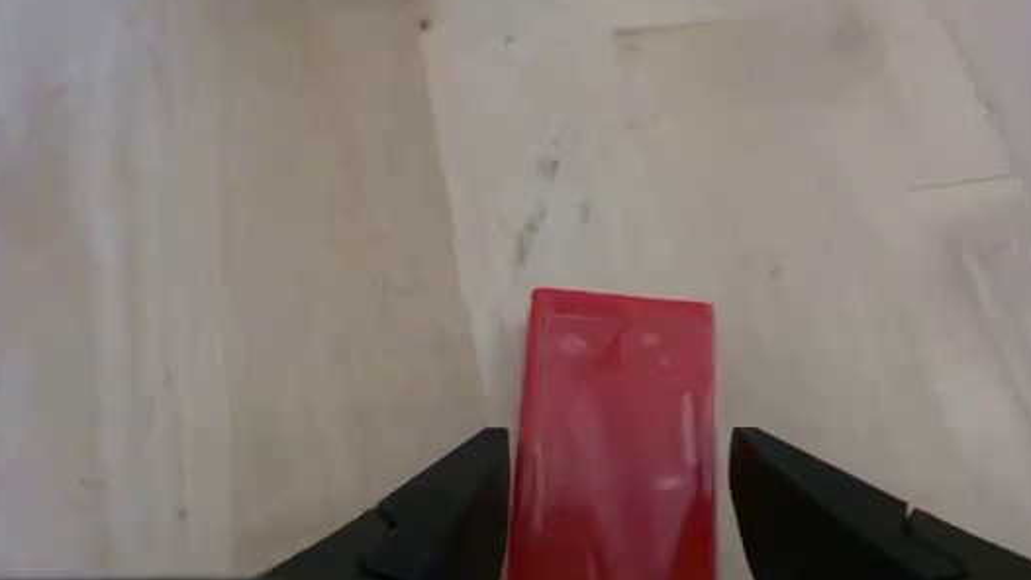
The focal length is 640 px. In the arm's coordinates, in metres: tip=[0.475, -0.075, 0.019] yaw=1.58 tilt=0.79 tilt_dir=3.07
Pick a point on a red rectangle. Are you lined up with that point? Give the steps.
Red rectangle: pixel (618, 361)
Where the gripper would land if lowered vertically: (620, 451)
Gap right in the picture ≈ -0.001 m
Gap up in the picture ≈ 0.015 m
Picture right, in the arm's axes = (cos(yaw), sin(yaw)) = (cos(1.58), sin(1.58)) = (-0.009, 1.000)
Picture up, in the arm's axes = (-sin(yaw), cos(yaw)) = (-1.000, -0.009)
Move = gap right × picture right + gap up × picture up = -0.001 × (-0.009, 1.000) + 0.015 × (-1.000, -0.009) = (-0.015, -0.001) m
New position = tip + move = (0.475, -0.075) + (-0.015, -0.001) = (0.460, -0.076) m
Length of the move = √((-0.015)² + (-0.001)²) = 0.015 m
Lined up (within 0.02 m)? 0.015 < 0.02, so yes
